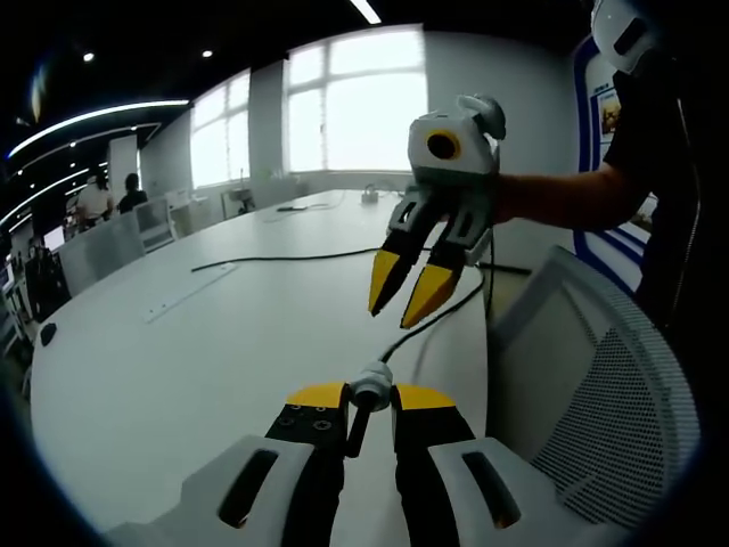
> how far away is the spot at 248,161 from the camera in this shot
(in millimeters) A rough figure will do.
2874mm.
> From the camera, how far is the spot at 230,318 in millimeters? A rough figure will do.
362mm.
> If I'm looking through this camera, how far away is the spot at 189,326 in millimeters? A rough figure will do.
332mm.
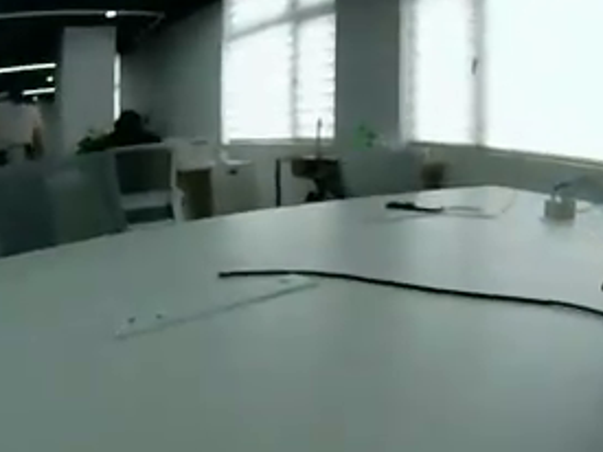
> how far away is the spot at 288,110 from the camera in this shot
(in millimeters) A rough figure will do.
4144mm.
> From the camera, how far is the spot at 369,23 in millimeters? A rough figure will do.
3236mm.
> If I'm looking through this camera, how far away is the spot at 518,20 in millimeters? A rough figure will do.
2408mm.
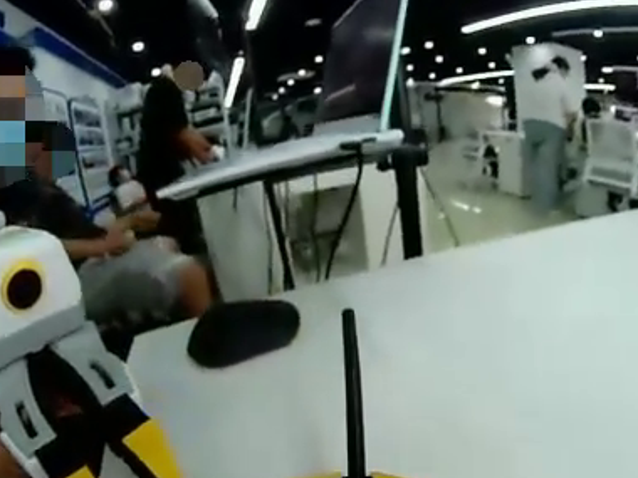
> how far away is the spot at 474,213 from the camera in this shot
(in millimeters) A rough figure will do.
3112mm.
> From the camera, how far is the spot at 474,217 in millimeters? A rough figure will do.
3040mm.
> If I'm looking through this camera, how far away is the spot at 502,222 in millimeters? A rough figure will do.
2797mm.
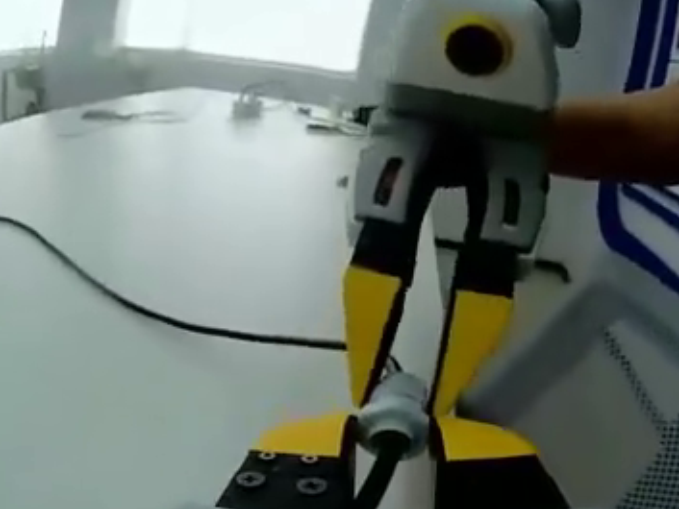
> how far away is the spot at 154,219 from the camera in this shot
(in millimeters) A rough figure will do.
494mm.
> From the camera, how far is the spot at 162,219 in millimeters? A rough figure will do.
498mm.
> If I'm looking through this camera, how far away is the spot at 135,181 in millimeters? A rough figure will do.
605mm.
